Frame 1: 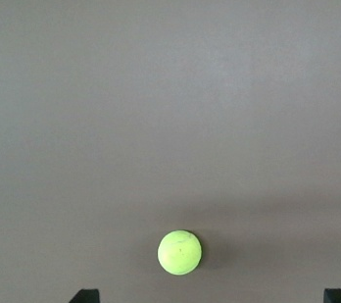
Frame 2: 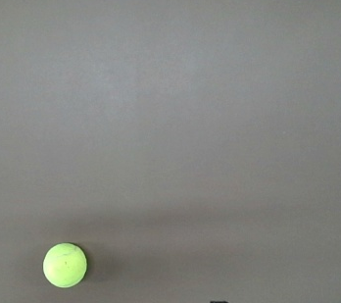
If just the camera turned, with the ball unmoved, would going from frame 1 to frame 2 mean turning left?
No.

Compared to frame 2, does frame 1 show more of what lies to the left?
Yes.

